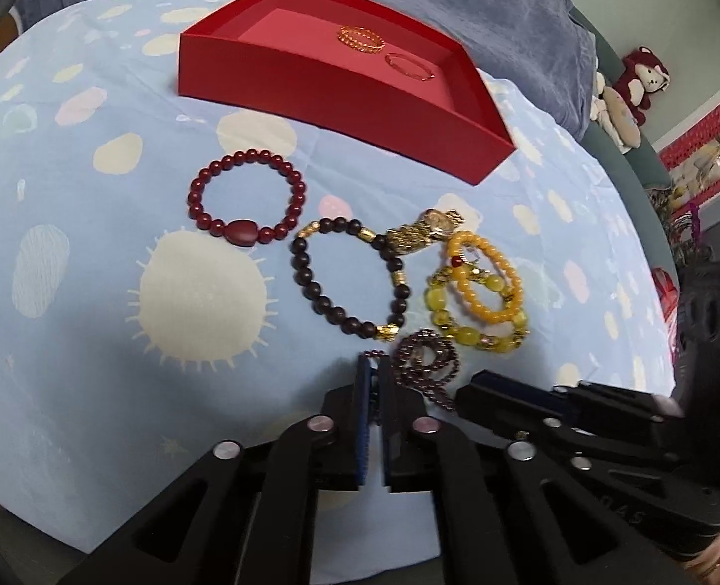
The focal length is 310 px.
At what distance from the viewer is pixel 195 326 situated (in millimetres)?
115

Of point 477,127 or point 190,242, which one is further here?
point 477,127

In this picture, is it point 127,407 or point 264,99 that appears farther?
point 264,99

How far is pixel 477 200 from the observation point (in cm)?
21.9

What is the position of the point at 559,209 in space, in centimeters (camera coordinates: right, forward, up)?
(22.9, 28.8, 9.5)

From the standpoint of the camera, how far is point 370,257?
0.529 feet

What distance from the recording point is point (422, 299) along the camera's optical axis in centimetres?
16.4

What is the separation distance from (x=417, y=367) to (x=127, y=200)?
17.1cm

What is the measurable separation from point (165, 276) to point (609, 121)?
6.823 ft

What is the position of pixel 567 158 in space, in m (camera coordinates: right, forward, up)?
(0.346, 0.390, 0.225)

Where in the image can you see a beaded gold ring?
[360,38]

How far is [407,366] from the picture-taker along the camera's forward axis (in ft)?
0.47

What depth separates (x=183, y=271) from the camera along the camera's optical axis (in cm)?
12.0

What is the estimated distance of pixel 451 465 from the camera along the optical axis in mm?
62

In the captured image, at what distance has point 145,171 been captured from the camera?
12.5cm

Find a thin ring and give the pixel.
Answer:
[410, 65]

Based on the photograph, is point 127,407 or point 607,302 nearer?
point 127,407

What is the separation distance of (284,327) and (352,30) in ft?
1.16

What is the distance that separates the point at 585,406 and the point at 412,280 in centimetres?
11.9
